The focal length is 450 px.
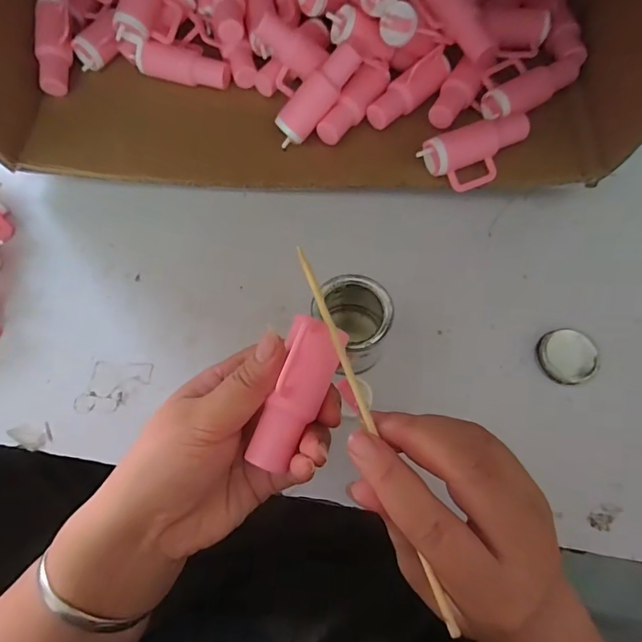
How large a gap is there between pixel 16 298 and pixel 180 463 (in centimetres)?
25.2

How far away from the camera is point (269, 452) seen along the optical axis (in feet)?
0.700

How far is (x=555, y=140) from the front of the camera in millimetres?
370

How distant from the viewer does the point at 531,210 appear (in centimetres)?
37.3

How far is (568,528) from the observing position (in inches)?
11.41

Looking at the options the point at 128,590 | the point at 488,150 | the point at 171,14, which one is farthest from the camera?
the point at 171,14

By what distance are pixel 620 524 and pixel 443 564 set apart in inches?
7.86

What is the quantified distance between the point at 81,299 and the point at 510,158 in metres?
0.370

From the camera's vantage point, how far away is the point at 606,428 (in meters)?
0.307

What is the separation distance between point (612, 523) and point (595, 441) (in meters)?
0.051

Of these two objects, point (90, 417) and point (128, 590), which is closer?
point (128, 590)

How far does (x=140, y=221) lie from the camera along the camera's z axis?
37.3 cm

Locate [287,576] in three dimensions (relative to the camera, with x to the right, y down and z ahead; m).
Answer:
(-0.026, 0.204, 0.355)

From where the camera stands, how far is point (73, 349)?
0.340 m

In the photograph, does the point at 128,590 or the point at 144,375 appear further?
the point at 144,375

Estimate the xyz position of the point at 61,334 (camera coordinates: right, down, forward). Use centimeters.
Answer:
(-20.1, 1.0, 34.5)

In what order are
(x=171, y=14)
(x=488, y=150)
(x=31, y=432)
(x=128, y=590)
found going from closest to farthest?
(x=128, y=590) < (x=31, y=432) < (x=488, y=150) < (x=171, y=14)

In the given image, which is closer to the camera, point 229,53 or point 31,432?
point 31,432

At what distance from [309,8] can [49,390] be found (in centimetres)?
39.2

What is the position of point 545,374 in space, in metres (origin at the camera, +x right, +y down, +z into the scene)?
(0.163, 0.039, 0.324)

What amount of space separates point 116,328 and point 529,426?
316 mm

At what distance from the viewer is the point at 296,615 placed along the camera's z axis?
341 mm

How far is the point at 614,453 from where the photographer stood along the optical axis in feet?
0.987
